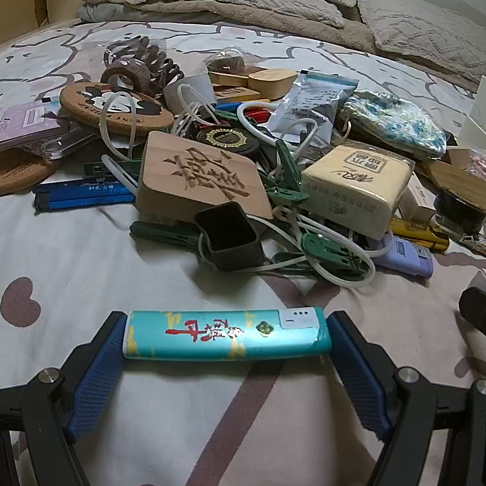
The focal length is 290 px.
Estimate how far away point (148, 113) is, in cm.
20.7
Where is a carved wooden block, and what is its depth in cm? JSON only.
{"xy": [202, 176], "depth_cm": 15.8}
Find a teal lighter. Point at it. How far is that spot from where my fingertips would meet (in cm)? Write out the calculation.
Where the fingertips would meet: pixel (224, 314), depth ~ 13.1 cm
Teal lighter: pixel (226, 334), depth ~ 10.6 cm
Forward = object depth - fingertip depth = 10.6 - 13.1 = -2.5 cm
Right of the fingertips ~ 0.1 cm
Down from the fingertips ~ 0.1 cm
Straight-line distance = sqrt(forward**2 + right**2 + down**2) = sqrt((-2.5)**2 + 0.1**2 + 0.1**2) = 2.5 cm
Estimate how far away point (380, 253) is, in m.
0.134
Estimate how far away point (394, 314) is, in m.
0.131
